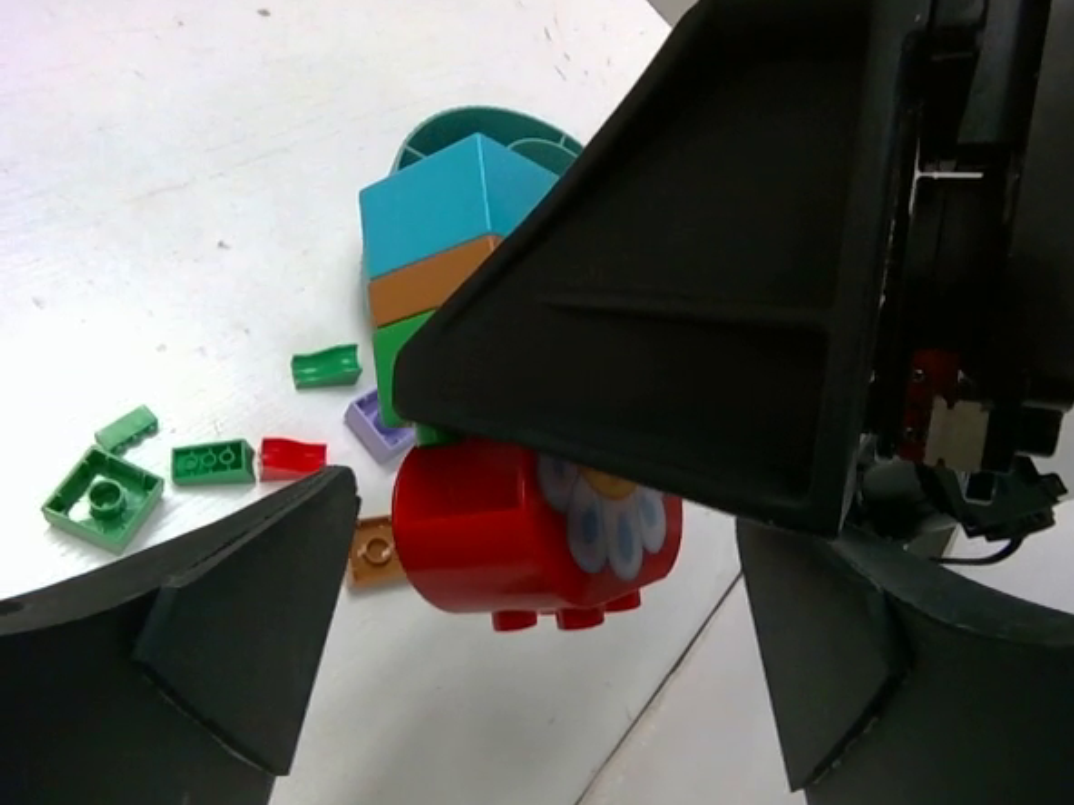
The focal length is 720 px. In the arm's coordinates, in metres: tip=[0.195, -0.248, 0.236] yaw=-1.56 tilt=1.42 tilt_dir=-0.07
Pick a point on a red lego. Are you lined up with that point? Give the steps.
Red lego: pixel (510, 533)
Spot straight below the gripper: (541, 485)
Gap right in the picture ≈ -0.014 m
Gap up in the picture ≈ -0.019 m
Picture right, in the arm's axes = (cos(yaw), sin(yaw)) = (cos(-1.56), sin(-1.56)) = (0.011, -1.000)
Picture up, in the arm's axes = (-sin(yaw), cos(yaw)) = (1.000, 0.011)
Move = gap right × picture right + gap up × picture up = -0.014 × (0.011, -1.000) + (-0.019) × (1.000, 0.011) = (-0.019, 0.014) m
Target = tip + move = (0.195, -0.248) + (-0.019, 0.014) = (0.176, -0.234) m
Length of the move = √((-0.019)² + 0.014²) = 0.024 m
Lined up (within 0.02 m)? 0.024 ≥ 0.02, so no
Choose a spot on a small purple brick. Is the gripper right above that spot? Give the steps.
Small purple brick: pixel (381, 443)
Spot straight below the gripper: (541, 485)
Gap right in the picture ≈ 0.013 m (as if seen from straight overhead; perspective puts the point's pixel left of the landing spot)
Gap up in the picture ≈ 0.104 m
Picture right, in the arm's axes = (cos(yaw), sin(yaw)) = (cos(-1.56), sin(-1.56)) = (0.011, -1.000)
Picture up, in the arm's axes = (-sin(yaw), cos(yaw)) = (1.000, 0.011)
Move = gap right × picture right + gap up × picture up = 0.013 × (0.011, -1.000) + 0.104 × (1.000, 0.011) = (0.104, -0.012) m
Target = tip + move = (0.195, -0.248) + (0.104, -0.012) = (0.299, -0.260) m
Length of the move = √(0.104² + (-0.012)²) = 0.105 m
Lined up (within 0.02 m)? 0.105 ≥ 0.02, so no
